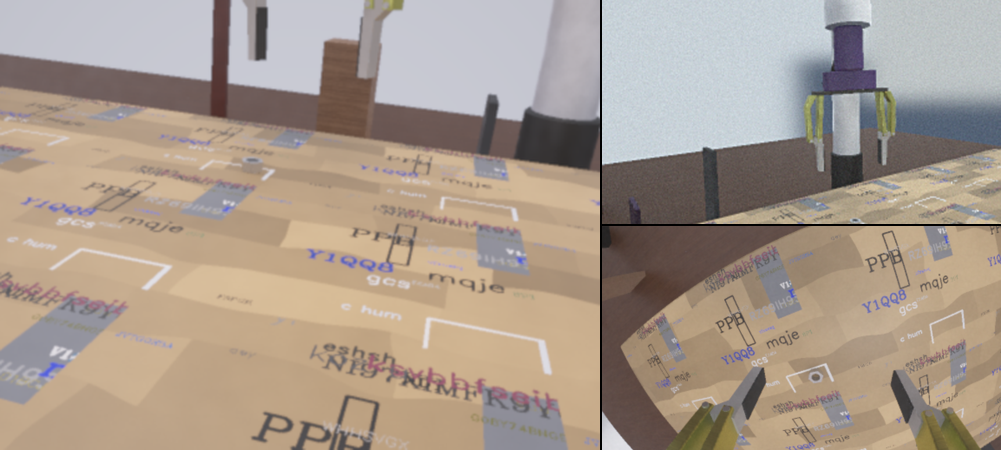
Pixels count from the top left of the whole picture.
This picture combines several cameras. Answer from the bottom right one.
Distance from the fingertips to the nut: 95 mm.
